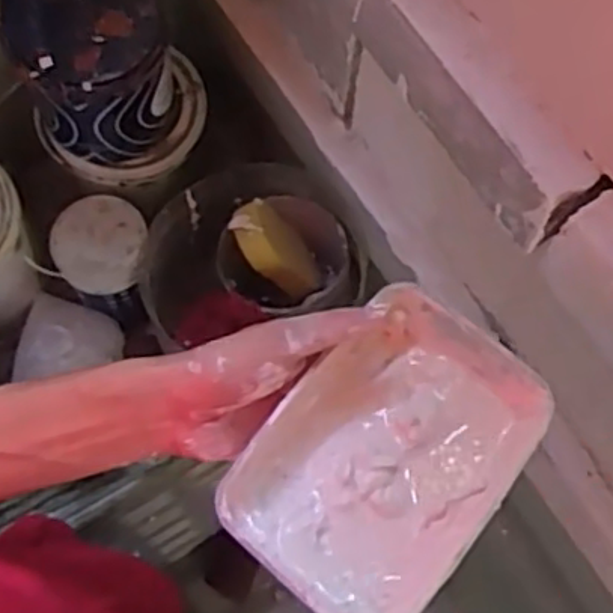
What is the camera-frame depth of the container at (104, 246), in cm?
96.7
